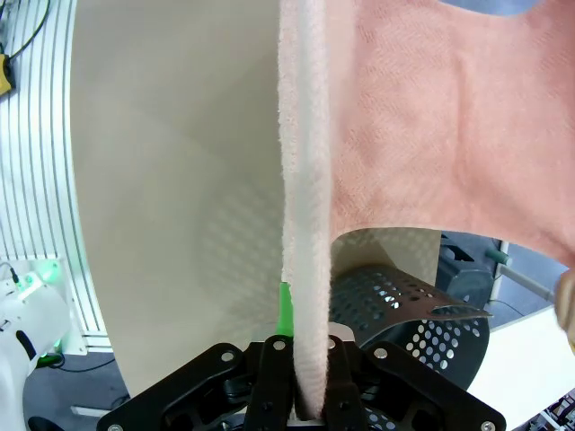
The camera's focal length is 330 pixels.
Question: distance camera the surface at (x=176, y=284)
Answer: 47.8 centimeters

Question: Measure how far the surface at (x=186, y=192) and the surface at (x=176, y=284) are from each other.
Answer: 14.5 centimeters

Question: please estimate depth for the surface at (x=200, y=246)
Answer: 47.0 centimeters

Question: Of the two, the surface at (x=158, y=31) and the surface at (x=140, y=383), which one is farther back?
Answer: the surface at (x=140, y=383)

Question: does the surface at (x=217, y=286) sit further than 20 centimeters away from the lens
Answer yes or no.
Answer: yes

Question: How far does the surface at (x=255, y=101) lie from the point of view of this shot?
Answer: 43.4 centimeters

Question: Tell me how far into the scene the surface at (x=186, y=192) sits, measured from the camera.
Answer: 44.8 centimeters

